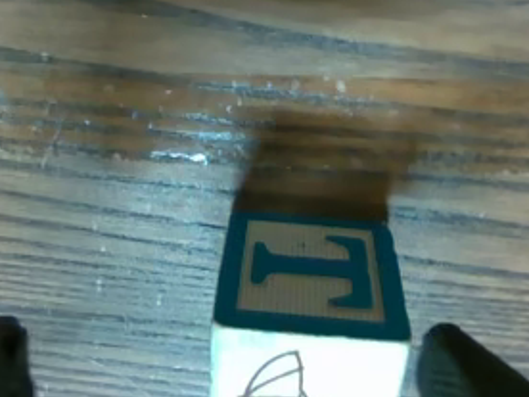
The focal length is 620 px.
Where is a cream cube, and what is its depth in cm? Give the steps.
Location: (311, 330)
Endpoints: (212, 334), (407, 349)
Size in the image = √((407 − 212)² + (349 − 334)²) = 196 px
True size ≈ 2.9 cm
Depth = focal length × true size / size in the image = 620 × 2.9 / 196 = 9.2 cm
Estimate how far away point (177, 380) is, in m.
0.141
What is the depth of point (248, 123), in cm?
10.9
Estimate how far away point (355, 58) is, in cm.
10.2
